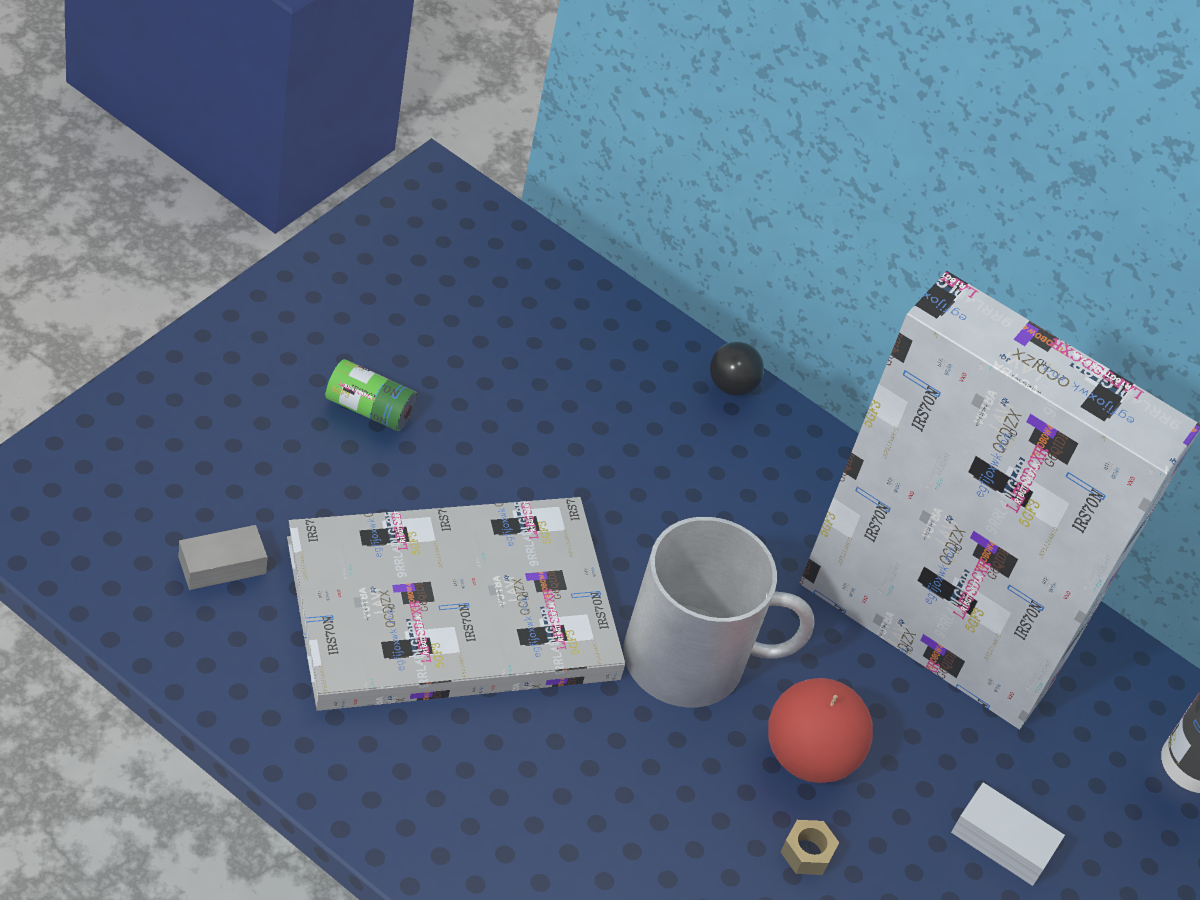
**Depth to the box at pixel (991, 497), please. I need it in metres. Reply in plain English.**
The scene depth at the box at pixel (991, 497) is 1.50 meters.

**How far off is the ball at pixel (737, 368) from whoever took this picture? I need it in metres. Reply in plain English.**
In this image, the depth of the ball at pixel (737, 368) is roughly 1.75 meters.

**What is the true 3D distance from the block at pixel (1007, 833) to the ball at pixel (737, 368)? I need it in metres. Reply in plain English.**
Measured point to point, the block at pixel (1007, 833) and the ball at pixel (737, 368) are 0.43 meters apart.

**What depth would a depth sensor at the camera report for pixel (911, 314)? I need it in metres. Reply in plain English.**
The camera is separated from pixel (911, 314) by 1.45 meters.

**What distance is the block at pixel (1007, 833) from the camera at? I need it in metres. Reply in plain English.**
Along the camera's viewing axis, the block at pixel (1007, 833) is 1.54 meters out.

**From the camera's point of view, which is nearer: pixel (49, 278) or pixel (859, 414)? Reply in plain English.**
Weighing pixel (49, 278) against pixel (859, 414) for camera distance, the nearer is pixel (859, 414).

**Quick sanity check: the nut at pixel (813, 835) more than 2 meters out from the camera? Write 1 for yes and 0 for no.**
0

